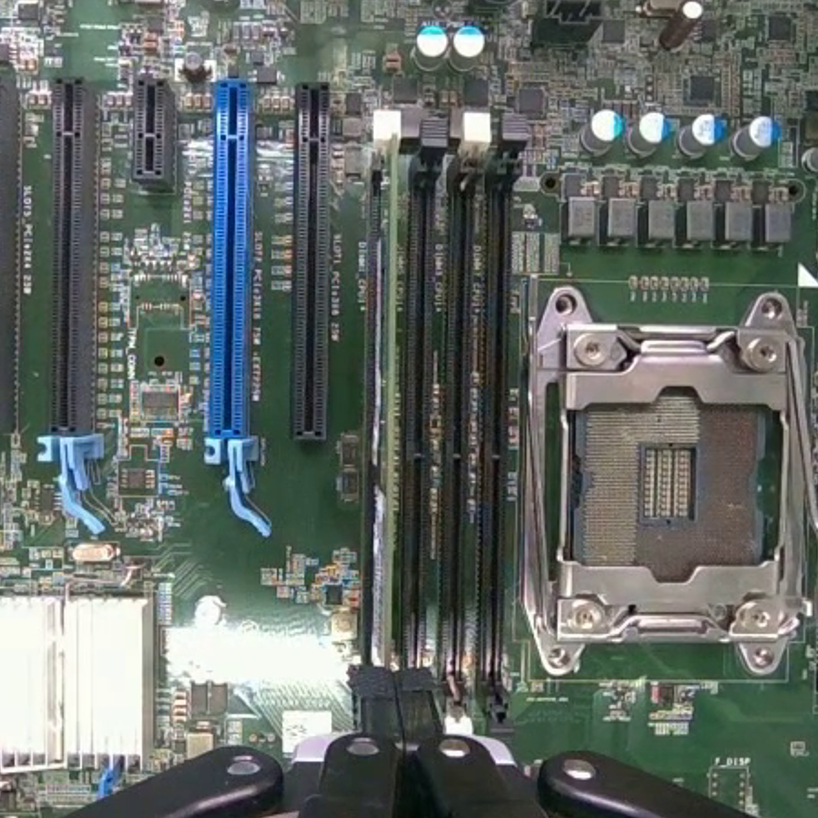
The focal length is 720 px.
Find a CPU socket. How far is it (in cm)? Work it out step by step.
Pixel: (673, 507)
Endpoints: (676, 327), (676, 642)
Span in pixels = 642 - 327 = 315 px
Actual span ≈ 8.4 cm
Distance = focal length × actual span / span in pixels = 720 × 8.4 / 315 = 19.2 cm
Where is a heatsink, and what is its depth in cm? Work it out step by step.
Pixel: (61, 669)
Endpoints: (60, 600), (60, 766)
Span in pixels = 766 - 600 = 166 px
Actual span ≈ 4.3 cm
Distance = focal length × actual span / span in pixels = 720 × 4.3 / 166 = 18.7 cm
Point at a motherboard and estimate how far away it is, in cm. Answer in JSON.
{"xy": [263, 341], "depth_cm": 19.1}
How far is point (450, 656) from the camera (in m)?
0.192
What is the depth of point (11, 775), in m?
0.191
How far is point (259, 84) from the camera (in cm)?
19.1
